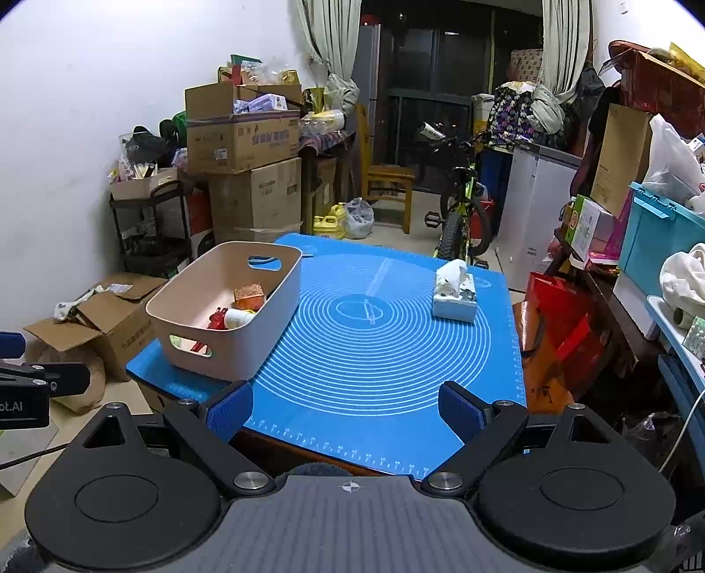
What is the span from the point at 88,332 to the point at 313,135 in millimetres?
1342

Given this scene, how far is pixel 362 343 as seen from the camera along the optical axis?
1.987 feet

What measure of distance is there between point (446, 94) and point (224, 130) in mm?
2631

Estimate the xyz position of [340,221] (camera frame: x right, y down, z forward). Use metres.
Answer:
(-0.071, -0.556, 2.015)

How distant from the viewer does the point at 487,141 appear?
6.185 ft

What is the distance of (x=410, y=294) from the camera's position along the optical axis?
0.758 meters

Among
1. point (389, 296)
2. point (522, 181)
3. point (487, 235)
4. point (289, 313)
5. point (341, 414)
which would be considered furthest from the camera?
point (487, 235)

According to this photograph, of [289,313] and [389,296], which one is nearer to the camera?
[289,313]

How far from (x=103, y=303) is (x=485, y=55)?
12.066 ft

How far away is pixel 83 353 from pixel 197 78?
1.576 meters

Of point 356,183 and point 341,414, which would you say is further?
point 356,183

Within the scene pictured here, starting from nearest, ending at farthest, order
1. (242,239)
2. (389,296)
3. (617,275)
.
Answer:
(389,296)
(617,275)
(242,239)

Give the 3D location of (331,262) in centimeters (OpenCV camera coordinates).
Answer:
(-5.6, -13.0, 87.7)

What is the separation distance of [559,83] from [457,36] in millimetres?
1601

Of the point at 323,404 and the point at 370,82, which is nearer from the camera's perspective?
the point at 323,404

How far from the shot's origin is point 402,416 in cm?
46.7

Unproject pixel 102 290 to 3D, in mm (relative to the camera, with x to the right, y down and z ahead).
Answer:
(-1014, -82, 1053)

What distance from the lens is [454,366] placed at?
563mm

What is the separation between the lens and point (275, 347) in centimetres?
58.4

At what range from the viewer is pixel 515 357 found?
58.4 cm

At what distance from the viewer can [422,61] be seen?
2555 millimetres

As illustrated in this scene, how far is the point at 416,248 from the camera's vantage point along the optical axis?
2.122 m

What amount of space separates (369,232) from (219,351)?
6.257 ft
